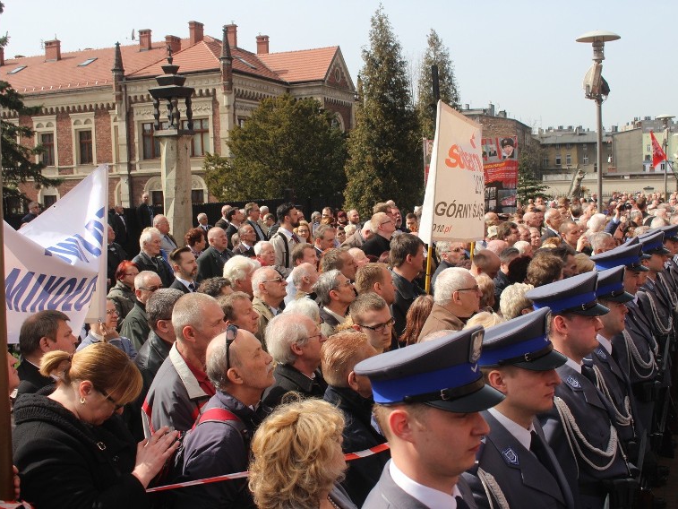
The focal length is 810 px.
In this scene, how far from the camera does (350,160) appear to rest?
38.0 meters

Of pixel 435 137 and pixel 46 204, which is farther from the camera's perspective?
pixel 46 204

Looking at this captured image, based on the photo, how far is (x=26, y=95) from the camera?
167 feet

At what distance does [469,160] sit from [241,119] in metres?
39.6

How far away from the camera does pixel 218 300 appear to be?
224 inches

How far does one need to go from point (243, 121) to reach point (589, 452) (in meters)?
44.0

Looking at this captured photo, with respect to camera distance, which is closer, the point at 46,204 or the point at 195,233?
the point at 195,233

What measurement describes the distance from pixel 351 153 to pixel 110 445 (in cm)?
3474

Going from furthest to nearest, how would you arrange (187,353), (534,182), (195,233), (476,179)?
(534,182)
(195,233)
(476,179)
(187,353)

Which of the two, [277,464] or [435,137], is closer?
[277,464]

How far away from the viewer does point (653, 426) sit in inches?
261

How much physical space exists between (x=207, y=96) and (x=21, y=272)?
140 feet

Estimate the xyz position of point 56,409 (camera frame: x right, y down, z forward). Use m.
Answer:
(-1.14, 0.62, 3.30)

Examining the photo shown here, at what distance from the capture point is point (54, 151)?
5097cm

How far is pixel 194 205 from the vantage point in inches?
861

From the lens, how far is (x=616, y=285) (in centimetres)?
509

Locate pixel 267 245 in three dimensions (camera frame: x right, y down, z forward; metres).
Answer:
(-0.78, -0.10, 8.93)

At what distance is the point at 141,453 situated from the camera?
3.48 metres

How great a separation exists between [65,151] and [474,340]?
51.4 meters

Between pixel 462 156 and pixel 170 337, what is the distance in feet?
12.3

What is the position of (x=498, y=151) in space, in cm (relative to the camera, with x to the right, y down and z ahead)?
(377, -242, 1920)

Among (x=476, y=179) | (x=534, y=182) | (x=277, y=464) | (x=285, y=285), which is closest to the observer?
(x=277, y=464)

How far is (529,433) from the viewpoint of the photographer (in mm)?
3473
